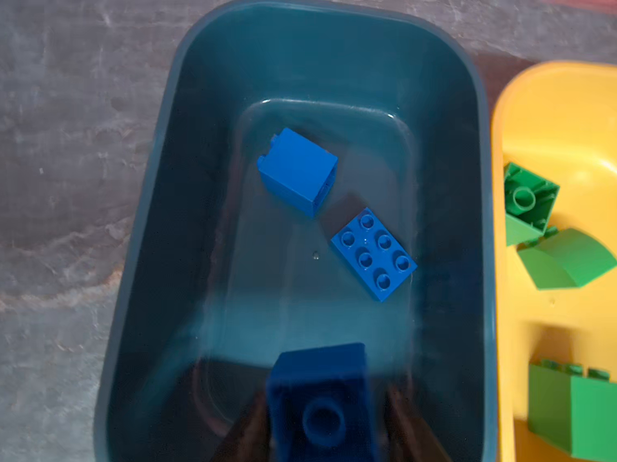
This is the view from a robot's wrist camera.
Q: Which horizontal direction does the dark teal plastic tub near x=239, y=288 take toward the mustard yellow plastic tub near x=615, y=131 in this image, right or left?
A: Right
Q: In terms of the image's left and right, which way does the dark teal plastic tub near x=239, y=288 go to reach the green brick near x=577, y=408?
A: Right
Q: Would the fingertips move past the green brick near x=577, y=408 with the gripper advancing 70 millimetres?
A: Yes
